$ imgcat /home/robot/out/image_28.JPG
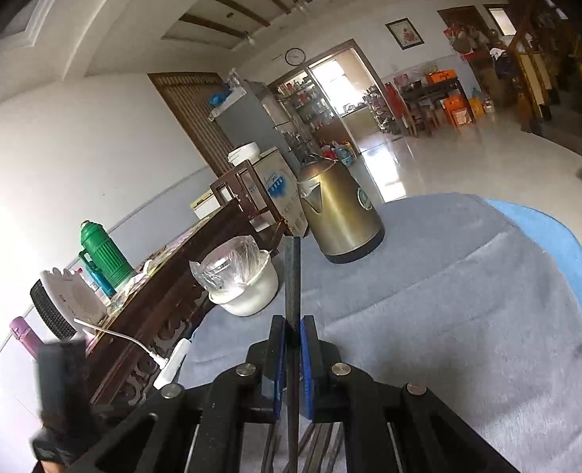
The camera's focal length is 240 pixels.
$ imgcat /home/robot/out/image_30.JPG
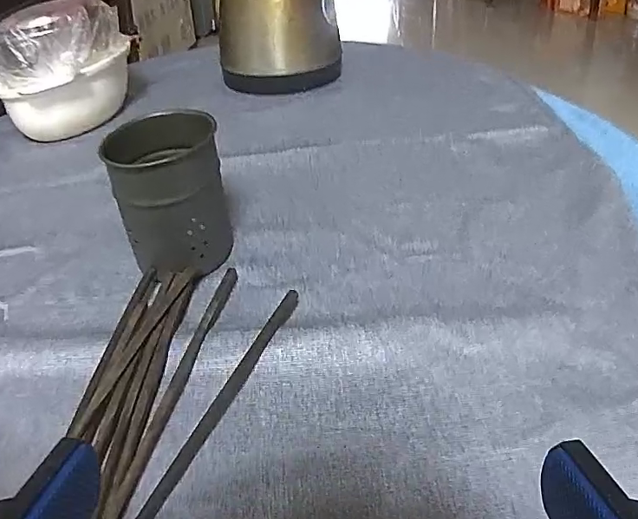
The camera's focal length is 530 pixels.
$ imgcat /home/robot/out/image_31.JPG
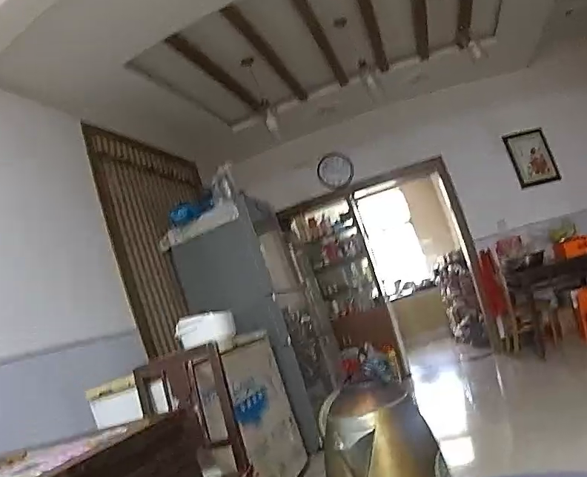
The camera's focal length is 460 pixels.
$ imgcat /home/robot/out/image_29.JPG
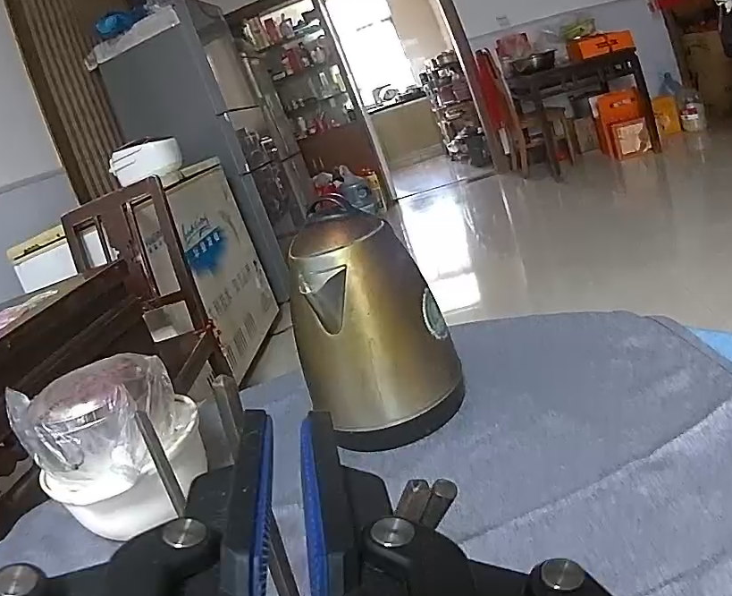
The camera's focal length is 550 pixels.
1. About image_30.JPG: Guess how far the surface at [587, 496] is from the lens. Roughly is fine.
~8 centimetres
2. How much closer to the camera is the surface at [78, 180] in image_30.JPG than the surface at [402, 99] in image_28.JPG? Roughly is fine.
267 centimetres
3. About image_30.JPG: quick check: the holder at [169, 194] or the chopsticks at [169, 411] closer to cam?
The chopsticks
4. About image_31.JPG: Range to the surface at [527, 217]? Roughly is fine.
~407 centimetres
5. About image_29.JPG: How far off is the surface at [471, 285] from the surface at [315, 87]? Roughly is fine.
~267 centimetres
